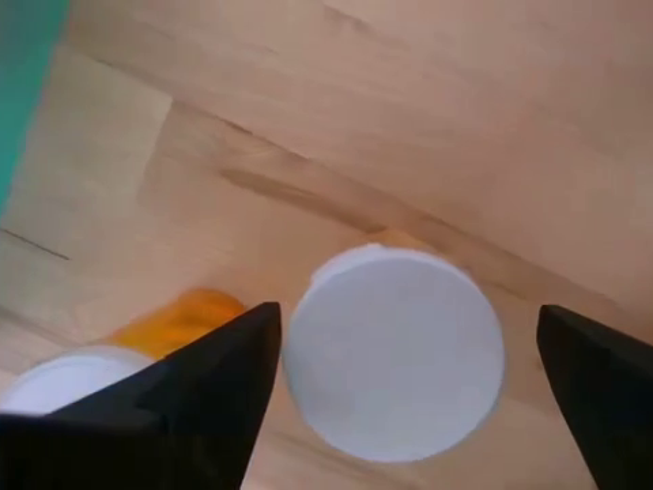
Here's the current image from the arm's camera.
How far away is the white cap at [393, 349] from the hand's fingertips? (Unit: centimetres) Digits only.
2.1
